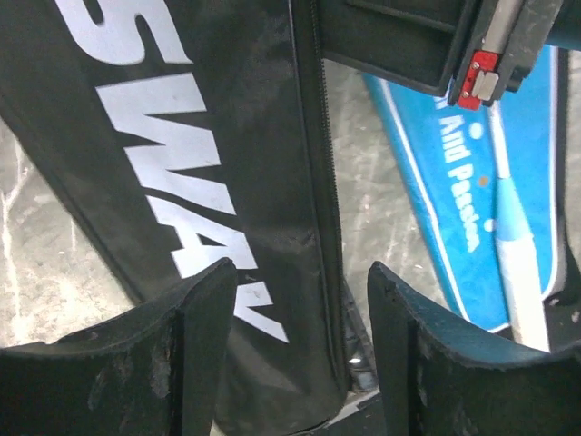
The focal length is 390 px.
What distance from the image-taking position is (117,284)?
9.21 inches

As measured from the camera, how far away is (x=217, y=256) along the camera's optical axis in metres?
0.23

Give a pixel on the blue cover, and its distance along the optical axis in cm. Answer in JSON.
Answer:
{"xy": [441, 182], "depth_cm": 27.0}

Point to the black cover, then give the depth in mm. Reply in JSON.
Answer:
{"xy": [204, 182], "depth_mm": 218}

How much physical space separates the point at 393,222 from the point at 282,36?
0.15 m

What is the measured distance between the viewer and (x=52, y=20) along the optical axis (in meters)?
0.18

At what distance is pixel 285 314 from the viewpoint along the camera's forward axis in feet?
0.85

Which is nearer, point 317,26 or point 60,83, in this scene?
point 317,26

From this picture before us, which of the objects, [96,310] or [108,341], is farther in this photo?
[96,310]

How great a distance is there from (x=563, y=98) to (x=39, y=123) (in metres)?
0.36

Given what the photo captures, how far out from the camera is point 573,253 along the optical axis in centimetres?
35.6

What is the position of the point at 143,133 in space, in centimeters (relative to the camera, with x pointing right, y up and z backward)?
(-7.5, 4.3, -20.6)

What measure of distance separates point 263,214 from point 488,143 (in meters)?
0.17

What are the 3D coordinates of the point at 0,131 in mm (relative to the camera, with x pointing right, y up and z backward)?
(-140, 42, -198)

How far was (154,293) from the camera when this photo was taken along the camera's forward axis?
0.24m

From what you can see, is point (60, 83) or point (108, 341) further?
point (60, 83)

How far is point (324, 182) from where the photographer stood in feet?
0.72

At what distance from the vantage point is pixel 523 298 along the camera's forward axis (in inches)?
11.60

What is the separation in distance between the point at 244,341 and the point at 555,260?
0.27 meters
